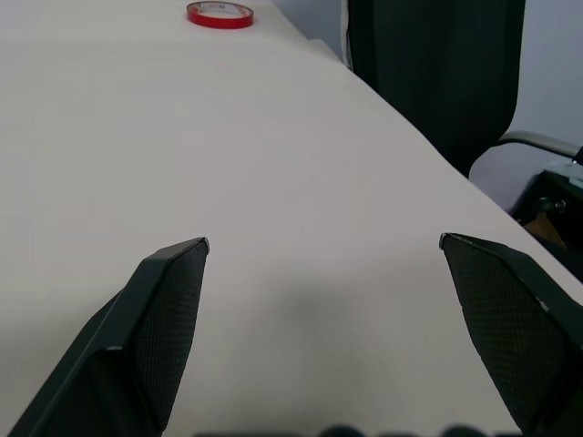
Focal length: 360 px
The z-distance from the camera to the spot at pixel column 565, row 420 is 62 mm.
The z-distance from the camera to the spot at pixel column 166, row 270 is 74 mm.
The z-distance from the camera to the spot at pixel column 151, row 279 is 71 mm.
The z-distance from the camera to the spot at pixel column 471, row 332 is 89 mm.
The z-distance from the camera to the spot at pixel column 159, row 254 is 83 mm.
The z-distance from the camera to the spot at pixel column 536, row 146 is 780 mm.
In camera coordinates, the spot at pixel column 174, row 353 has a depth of 77 mm.
